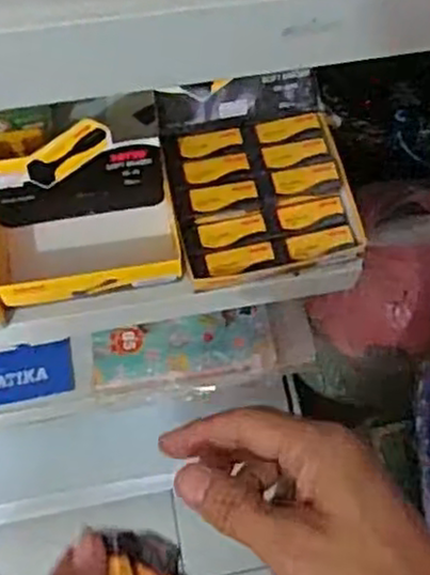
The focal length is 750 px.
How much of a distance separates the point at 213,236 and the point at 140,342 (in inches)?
9.70

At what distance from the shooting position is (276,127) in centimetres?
56.7

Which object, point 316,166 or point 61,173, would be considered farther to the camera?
point 316,166

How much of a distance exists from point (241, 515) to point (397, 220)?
0.44 meters

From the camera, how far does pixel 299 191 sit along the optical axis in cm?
54.3

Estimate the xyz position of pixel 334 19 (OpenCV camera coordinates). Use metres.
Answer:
(0.047, -0.104, 0.282)

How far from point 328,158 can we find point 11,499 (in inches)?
27.00

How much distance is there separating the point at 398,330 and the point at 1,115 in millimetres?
410

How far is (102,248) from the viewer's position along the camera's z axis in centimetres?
56.5

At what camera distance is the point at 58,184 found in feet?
1.68

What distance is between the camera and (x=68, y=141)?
48.7 cm

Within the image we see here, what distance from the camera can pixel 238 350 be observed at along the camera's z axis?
767 millimetres

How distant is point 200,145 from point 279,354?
0.964ft

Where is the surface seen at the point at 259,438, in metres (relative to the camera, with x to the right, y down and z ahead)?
(0.022, 0.070, 0.361)

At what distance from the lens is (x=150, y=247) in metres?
0.57

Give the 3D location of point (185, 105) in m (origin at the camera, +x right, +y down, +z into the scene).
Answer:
(-0.022, -0.138, 0.557)

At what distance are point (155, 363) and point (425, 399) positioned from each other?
10.33 inches

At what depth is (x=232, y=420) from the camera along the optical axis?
370 millimetres

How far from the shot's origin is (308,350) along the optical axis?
78.8 cm
